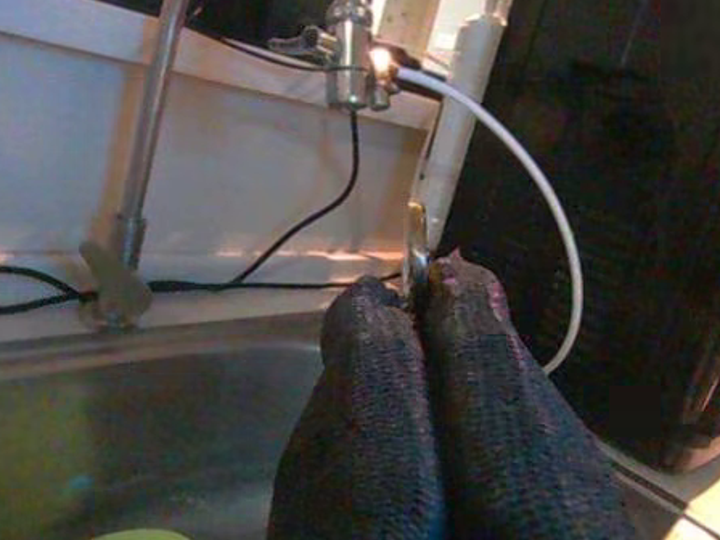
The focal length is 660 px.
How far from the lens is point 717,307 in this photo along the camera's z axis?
0.495m

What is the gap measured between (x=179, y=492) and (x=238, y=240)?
0.234m

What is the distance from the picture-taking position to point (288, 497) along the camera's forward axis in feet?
0.206

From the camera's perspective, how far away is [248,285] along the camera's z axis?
64.6 cm

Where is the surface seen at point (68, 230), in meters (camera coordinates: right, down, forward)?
(-0.225, -0.030, 0.502)

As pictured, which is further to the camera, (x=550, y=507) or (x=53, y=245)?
(x=53, y=245)

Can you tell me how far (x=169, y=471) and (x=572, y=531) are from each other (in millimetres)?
537

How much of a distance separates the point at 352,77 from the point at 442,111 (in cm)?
33.4

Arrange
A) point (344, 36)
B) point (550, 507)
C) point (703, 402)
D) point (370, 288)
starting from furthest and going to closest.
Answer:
point (703, 402) > point (344, 36) > point (370, 288) > point (550, 507)

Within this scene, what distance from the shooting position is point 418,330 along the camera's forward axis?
0.084 metres

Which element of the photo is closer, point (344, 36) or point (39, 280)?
point (344, 36)

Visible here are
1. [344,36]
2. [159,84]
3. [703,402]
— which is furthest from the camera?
[703,402]

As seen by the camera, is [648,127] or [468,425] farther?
[648,127]

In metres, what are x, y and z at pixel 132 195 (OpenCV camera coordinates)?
(-0.166, -0.054, 0.476)

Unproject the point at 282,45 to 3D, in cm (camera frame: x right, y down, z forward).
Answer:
(-4.6, -13.2, 38.0)

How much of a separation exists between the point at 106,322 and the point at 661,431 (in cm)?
45.0

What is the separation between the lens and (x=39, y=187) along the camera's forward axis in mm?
471

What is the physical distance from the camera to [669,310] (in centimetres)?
51.6

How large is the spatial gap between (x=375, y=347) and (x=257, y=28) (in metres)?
0.563

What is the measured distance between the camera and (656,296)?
1.710 feet

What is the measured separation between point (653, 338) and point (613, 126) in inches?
6.94

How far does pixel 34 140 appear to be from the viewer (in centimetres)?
45.3

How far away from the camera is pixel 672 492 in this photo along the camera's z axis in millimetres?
516
